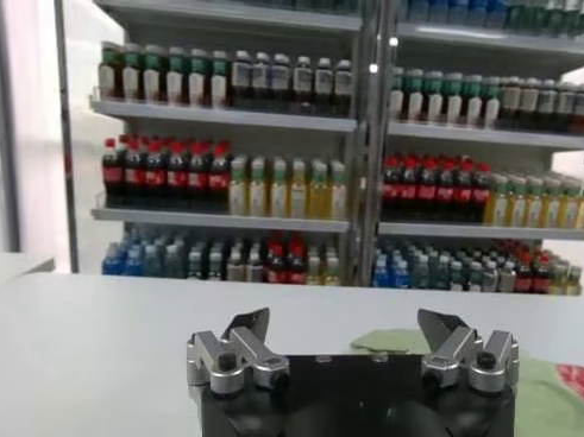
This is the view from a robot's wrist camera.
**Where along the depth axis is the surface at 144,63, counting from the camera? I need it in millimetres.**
Approx. 1348 mm

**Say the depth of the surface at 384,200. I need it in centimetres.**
Approx. 142.1 cm

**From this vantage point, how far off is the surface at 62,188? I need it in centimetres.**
Approx. 208.2 cm

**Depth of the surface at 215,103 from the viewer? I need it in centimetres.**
Approx. 136.8 cm

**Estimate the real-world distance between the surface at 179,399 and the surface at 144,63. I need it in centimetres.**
Approx. 126.8 cm

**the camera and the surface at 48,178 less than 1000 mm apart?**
No

